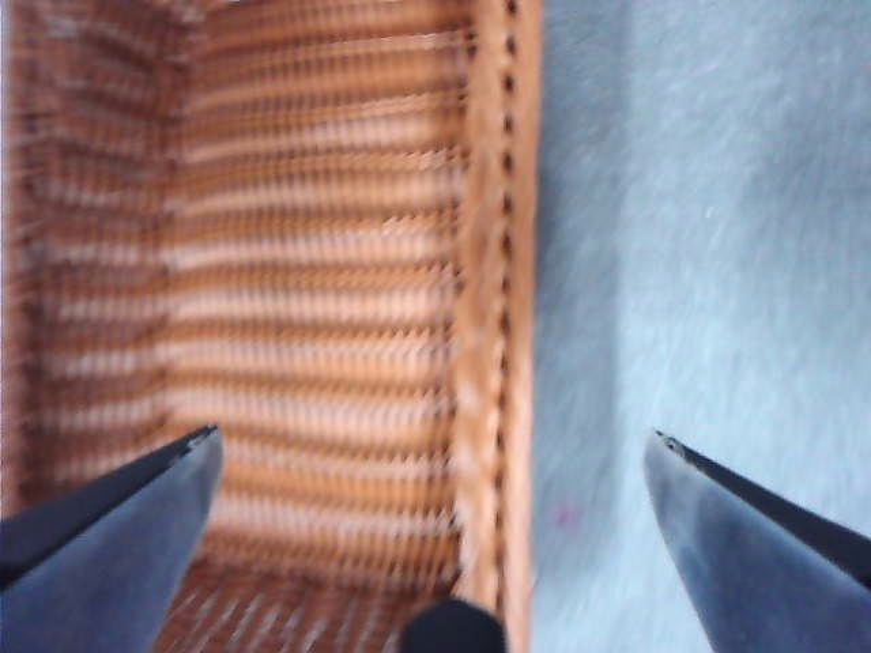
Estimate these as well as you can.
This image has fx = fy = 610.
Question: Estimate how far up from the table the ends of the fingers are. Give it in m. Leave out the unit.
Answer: 0.102

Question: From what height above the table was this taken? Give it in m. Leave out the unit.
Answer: 0.229

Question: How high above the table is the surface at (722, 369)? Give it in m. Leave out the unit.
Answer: 0.000

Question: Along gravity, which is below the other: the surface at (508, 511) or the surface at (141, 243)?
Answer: surface at (141, 243)

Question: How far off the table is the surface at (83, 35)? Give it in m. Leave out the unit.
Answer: 0.048

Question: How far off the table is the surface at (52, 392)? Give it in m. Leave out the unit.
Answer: 0.055

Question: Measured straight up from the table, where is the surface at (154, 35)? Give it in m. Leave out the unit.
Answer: 0.024

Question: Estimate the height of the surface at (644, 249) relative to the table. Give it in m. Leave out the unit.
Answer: 0.000

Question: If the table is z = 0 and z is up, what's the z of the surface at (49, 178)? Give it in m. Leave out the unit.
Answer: 0.057

